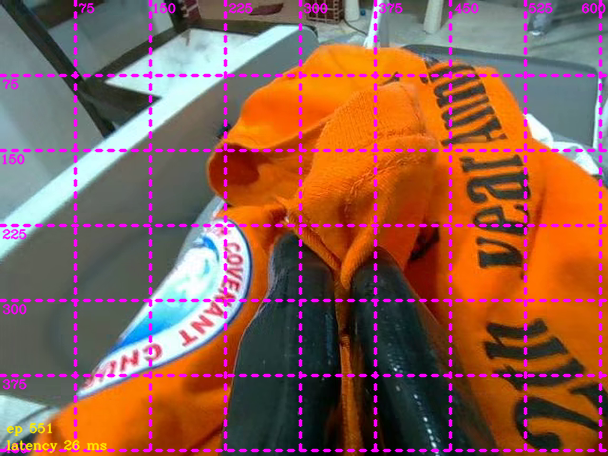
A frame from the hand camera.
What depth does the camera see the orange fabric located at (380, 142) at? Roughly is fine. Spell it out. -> Three inches.
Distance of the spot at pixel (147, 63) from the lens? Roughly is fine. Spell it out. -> Thirty-three inches.
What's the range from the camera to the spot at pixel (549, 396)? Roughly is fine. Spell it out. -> Four inches.
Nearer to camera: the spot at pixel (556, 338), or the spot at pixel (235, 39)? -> The spot at pixel (556, 338).
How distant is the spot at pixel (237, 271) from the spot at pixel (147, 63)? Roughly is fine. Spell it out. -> Thirty-four inches.
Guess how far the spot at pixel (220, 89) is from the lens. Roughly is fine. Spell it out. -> Twelve inches.
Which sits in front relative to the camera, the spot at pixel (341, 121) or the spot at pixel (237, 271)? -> The spot at pixel (341, 121).
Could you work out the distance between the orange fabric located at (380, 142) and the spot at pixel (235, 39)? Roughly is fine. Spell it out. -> Thirty-five inches.
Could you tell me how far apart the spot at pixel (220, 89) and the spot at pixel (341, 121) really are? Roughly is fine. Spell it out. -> Ten inches.
